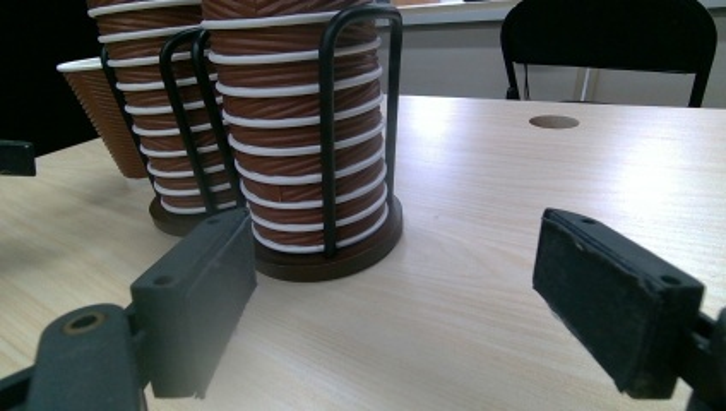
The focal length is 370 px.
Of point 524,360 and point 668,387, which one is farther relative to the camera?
point 524,360

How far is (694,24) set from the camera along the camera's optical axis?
0.689 meters

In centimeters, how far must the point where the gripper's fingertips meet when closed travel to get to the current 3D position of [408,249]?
11.5

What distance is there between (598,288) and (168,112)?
0.770 feet

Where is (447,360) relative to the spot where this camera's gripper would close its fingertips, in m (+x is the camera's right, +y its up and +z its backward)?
(0.027, -0.056, -0.042)

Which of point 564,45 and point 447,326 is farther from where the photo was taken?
point 564,45

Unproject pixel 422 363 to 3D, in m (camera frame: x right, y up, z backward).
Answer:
(0.025, -0.066, -0.155)

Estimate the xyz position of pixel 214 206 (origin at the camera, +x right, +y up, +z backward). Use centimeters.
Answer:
(-10.1, 0.0, -25.5)

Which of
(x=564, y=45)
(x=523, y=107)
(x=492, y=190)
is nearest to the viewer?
(x=492, y=190)

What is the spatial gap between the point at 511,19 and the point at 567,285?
3.390 ft

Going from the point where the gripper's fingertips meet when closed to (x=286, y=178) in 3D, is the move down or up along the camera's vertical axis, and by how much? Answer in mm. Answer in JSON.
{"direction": "up", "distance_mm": 22}

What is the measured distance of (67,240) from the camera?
268mm

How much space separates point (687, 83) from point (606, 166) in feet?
4.170

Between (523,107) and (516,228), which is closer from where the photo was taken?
(516,228)

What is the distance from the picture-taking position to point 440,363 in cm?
15.4

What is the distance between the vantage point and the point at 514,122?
41.1 cm

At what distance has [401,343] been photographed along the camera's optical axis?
165 mm

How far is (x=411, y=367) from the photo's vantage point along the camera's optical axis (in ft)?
0.503

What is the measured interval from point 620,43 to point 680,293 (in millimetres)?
960

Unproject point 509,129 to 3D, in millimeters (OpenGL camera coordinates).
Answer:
(157, 82, -394)

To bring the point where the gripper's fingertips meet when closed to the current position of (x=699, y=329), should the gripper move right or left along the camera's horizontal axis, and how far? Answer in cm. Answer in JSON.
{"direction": "right", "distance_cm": 4.9}

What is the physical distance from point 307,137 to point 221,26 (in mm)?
59

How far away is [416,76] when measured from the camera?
1.635 m

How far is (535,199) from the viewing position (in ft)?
0.863

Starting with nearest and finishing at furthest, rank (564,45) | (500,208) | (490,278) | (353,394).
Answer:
(353,394)
(490,278)
(500,208)
(564,45)

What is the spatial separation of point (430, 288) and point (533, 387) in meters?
0.066

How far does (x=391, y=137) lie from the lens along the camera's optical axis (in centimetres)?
22.4
